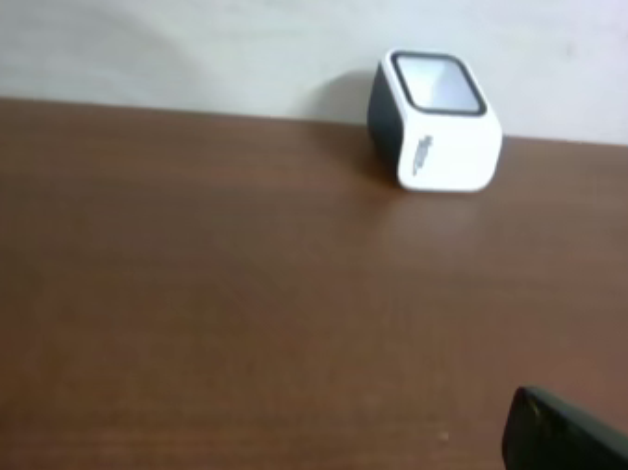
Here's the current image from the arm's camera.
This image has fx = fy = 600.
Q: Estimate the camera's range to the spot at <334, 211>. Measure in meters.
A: 0.492 m
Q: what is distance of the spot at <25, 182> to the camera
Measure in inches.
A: 17.4 in
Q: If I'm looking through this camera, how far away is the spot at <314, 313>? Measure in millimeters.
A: 382 mm
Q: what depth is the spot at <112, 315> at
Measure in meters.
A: 0.343 m
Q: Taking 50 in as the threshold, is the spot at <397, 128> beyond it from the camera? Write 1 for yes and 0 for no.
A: 0
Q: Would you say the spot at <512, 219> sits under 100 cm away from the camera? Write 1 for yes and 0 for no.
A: 1
